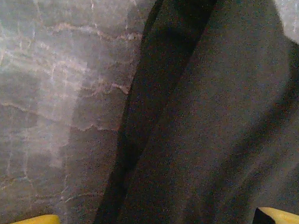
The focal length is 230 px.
Query: vertical distance from gripper axis to the black cloth at (203, 145) (end-effector frame)?
Result: 0.6 inches up.
Query: Is the black cloth at (203, 145) on the left or right of the gripper as seen in the photo?
Result: Right.
Query: How far forward is the black cloth at (203, 145), measured from the fingertips along where the gripper points?
Result: 1.3 inches.
